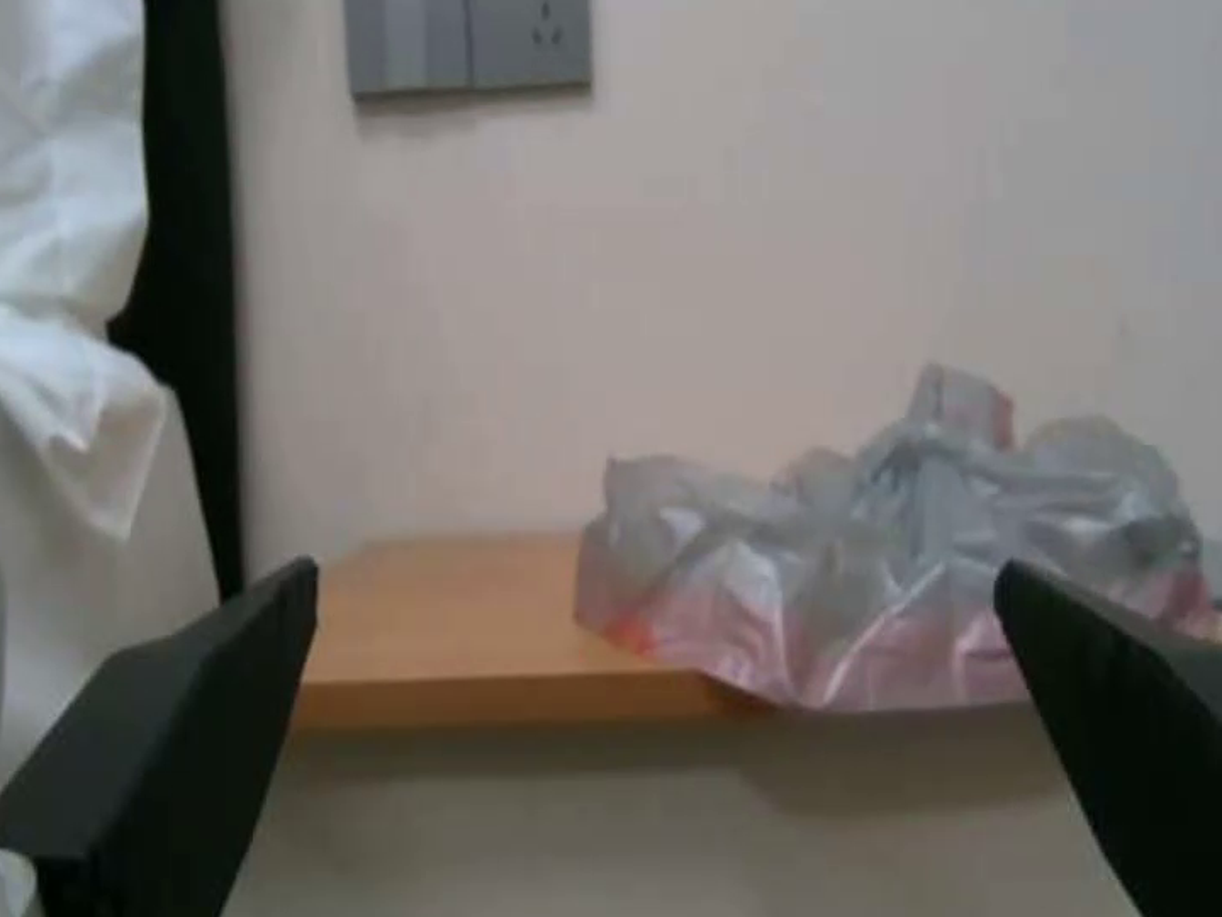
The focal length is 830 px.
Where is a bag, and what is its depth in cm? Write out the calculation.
Pixel: (868, 569)
Edge pixels: (611, 641), (1174, 472)
Size in the image = sqrt((1174 - 611)**2 + (641 - 472)**2) = 588 px
Real size ~ 19.8 cm
Distance = focal length * real size / size in the image = 830 * 19.8 / 588 = 27.9 cm
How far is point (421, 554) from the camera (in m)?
0.535
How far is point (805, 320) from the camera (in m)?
0.605
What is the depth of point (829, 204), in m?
0.597
